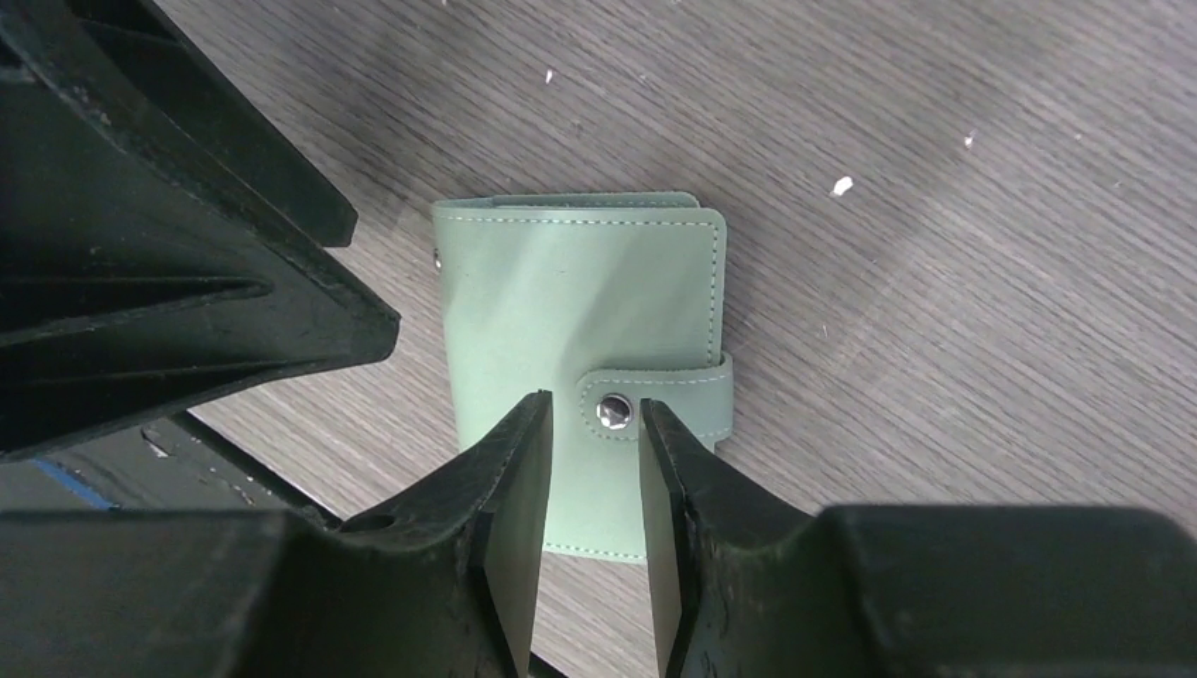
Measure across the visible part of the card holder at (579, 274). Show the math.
Physical size ≈ 8.1 cm
Edges: (451, 384), (731, 372)
Apparent size = √((731 - 451)² + (384 - 372)²) = 280 px
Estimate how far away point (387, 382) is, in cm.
20.2
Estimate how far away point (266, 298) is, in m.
0.119
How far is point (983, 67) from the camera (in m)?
0.138
